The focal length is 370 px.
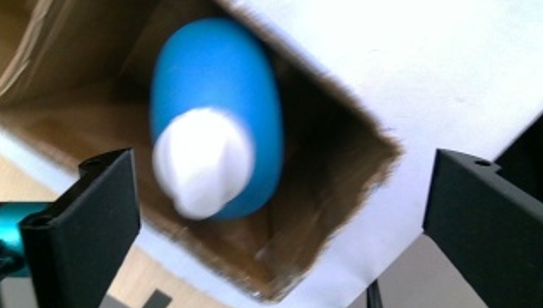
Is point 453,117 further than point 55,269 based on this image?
Yes

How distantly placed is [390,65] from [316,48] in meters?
0.062

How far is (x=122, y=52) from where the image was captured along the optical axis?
0.266m

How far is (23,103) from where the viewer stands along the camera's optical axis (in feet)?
0.537

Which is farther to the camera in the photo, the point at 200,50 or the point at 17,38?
the point at 17,38

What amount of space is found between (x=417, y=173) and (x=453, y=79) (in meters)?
0.084

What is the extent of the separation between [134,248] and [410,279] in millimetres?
1117

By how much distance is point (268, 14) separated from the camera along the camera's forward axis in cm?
29.4

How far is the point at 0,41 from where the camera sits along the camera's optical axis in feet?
0.679

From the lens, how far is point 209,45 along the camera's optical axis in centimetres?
15.1

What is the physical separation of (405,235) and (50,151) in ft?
1.006

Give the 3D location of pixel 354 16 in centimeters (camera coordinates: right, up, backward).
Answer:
(6.4, 10.8, -29.7)

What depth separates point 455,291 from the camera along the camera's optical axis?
1250 millimetres

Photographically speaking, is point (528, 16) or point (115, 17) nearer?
point (115, 17)

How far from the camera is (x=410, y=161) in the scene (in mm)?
332

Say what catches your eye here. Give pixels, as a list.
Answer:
- blue bottle (217, 139)

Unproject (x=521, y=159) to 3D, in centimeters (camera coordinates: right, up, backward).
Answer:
(28.3, -0.7, -43.6)

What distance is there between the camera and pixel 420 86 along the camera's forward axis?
0.314 meters
